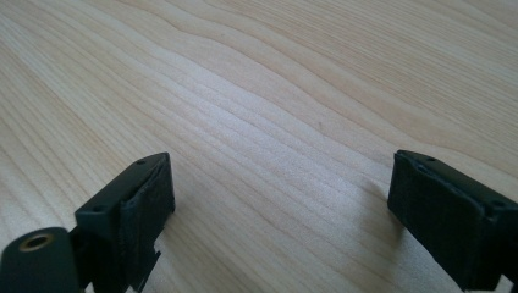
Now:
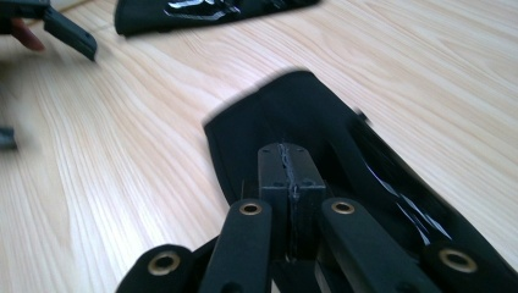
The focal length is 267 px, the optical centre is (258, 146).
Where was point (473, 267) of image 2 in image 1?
on the gripper
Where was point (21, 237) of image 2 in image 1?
out of view
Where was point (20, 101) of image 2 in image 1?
out of view
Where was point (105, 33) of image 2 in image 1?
out of view
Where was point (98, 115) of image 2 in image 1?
out of view
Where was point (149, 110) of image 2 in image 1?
out of view
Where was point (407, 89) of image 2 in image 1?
out of view
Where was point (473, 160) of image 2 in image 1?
out of view
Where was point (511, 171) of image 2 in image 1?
out of view
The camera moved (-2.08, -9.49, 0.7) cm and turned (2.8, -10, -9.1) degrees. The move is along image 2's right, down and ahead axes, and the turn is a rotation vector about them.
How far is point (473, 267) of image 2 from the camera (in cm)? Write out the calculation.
Same point in image 1: it moves with the camera, so can't triangulate
Estimated depth ≈ 5.2 cm
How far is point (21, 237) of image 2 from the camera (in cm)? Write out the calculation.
Same point in image 1: out of view, so can't triangulate
Estimated depth ≈ 14.8 cm
